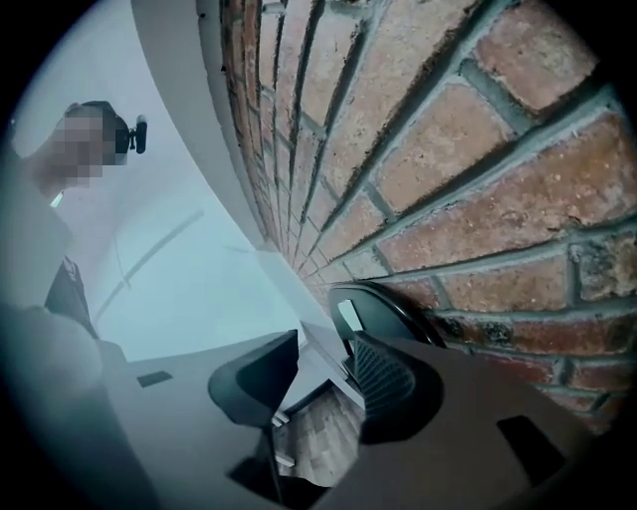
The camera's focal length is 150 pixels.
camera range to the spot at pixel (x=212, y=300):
1.081 m
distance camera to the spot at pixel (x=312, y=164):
0.183 m
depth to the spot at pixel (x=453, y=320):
0.130 m
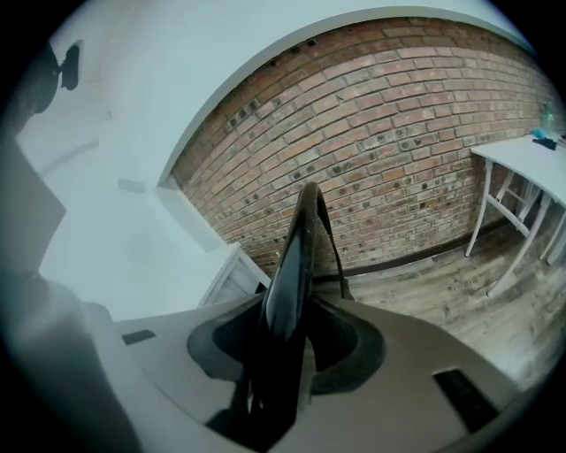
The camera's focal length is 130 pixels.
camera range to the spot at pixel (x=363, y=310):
0.066 m
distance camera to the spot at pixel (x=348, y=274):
0.994 m
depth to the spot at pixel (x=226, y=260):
0.674 m
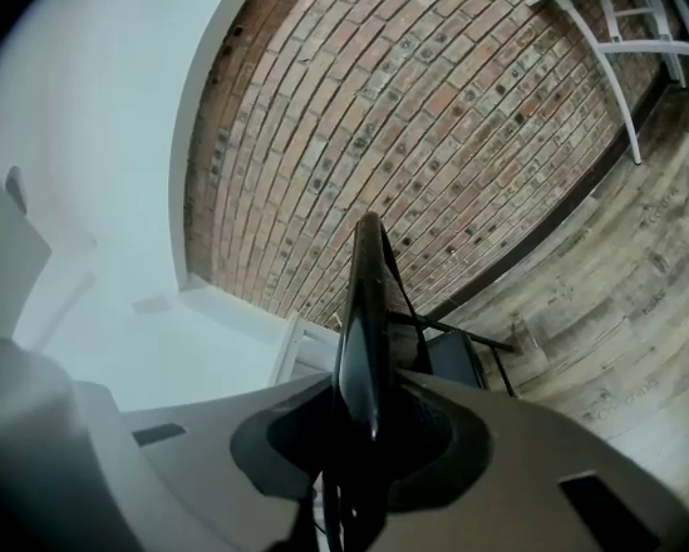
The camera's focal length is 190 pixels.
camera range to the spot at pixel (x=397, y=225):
0.678 m
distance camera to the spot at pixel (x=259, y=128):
0.521 m
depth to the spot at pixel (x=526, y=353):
0.475 m
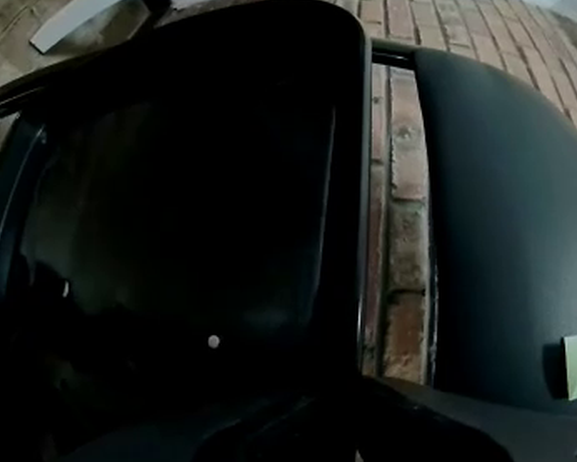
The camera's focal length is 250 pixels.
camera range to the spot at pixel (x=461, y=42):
0.366 m
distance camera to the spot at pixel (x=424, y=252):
0.270 m
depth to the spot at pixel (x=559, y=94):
0.284 m
